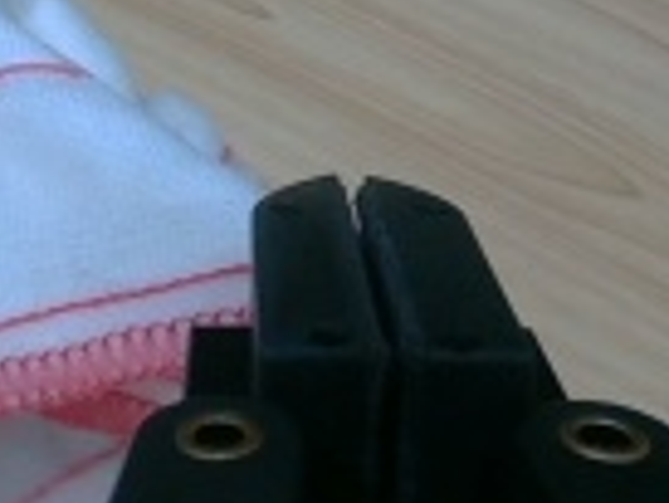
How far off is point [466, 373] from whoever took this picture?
about 78mm
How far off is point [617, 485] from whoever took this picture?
about 69mm
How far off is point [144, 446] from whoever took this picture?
about 71mm
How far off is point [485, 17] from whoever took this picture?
about 274mm
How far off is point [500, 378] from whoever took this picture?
about 78mm
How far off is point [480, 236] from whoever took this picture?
about 232mm
